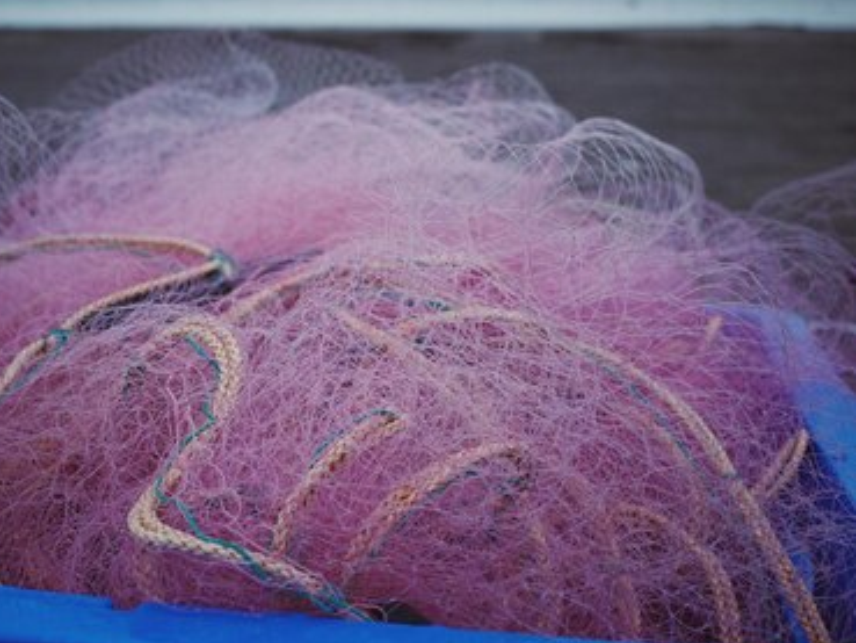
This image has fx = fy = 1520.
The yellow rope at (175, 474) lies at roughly 0.936 m from the camera.
